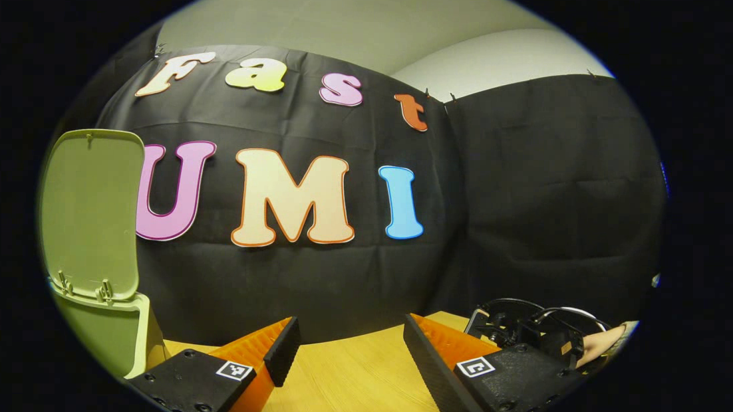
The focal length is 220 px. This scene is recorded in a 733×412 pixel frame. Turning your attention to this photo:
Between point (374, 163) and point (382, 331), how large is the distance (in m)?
0.649

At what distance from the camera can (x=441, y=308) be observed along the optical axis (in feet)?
2.401

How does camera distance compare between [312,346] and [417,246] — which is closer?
[312,346]

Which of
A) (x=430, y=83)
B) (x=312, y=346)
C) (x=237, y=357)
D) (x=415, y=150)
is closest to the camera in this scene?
(x=237, y=357)

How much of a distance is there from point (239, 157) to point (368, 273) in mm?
529

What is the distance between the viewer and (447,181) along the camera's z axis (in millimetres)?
915

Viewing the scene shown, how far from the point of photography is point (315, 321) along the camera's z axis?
49.1 cm

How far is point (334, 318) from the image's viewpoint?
0.520 meters

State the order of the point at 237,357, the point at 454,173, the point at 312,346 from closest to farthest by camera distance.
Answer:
the point at 237,357 < the point at 312,346 < the point at 454,173

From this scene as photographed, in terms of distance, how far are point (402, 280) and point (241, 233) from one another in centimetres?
52.5

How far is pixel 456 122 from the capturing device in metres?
1.090

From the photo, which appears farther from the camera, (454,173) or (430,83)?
(430,83)

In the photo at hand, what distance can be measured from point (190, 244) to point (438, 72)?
211.9 centimetres

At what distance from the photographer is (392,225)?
0.683 m

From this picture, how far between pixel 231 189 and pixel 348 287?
0.441 m

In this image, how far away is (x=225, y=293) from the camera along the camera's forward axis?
0.388 meters

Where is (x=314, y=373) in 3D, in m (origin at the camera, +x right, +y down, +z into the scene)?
(-0.111, 0.438, 0.329)

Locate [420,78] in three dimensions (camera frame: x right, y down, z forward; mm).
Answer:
(534, -1385, 1608)

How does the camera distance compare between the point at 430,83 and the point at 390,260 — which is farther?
the point at 430,83

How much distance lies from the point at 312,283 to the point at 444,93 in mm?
1663

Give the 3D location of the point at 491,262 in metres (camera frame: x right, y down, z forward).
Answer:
(0.539, 0.261, 0.753)

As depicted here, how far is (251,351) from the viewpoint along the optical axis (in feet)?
0.235

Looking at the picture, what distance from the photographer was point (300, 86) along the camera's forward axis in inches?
25.59
